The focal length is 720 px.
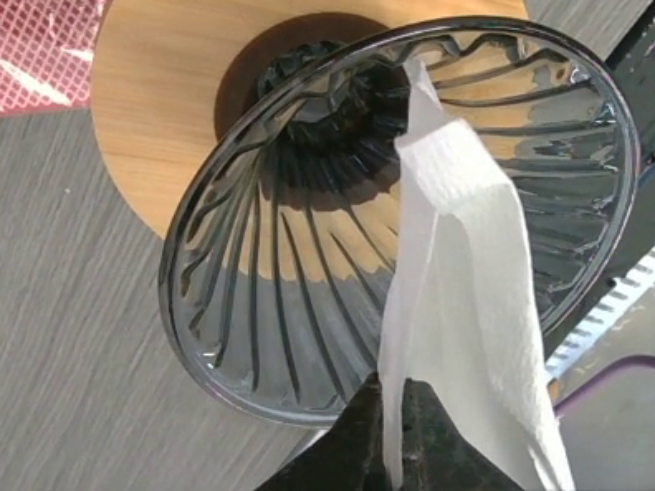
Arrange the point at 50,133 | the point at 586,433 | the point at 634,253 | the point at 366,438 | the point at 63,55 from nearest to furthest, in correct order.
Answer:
the point at 366,438, the point at 63,55, the point at 50,133, the point at 634,253, the point at 586,433

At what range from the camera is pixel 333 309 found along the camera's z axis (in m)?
0.199

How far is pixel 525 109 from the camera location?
149 mm

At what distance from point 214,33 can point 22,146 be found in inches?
5.83

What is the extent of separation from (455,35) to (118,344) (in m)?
0.292

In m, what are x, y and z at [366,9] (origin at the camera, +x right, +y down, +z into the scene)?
(0.010, -0.058, 0.181)

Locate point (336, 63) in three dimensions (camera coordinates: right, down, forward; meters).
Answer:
(0.002, -0.029, 0.119)

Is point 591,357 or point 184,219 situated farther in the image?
point 591,357

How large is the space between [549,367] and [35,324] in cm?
29.7

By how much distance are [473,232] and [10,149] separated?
225 mm

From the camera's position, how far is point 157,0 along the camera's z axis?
0.174 metres

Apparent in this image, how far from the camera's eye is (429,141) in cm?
13.2

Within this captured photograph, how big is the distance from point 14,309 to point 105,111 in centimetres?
19.4

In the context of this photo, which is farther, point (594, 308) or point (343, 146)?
point (594, 308)

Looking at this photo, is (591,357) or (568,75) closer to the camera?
(568,75)

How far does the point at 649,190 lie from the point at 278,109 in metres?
0.295

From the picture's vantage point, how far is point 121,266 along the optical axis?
1.123ft

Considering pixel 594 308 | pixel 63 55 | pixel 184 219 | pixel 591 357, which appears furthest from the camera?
pixel 591 357

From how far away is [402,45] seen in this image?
12.2 centimetres

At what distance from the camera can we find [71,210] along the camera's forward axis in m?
0.318

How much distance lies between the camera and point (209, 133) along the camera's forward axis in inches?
7.73

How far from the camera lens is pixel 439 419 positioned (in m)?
0.107

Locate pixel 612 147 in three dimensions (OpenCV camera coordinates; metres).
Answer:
(0.062, -0.021, 0.151)
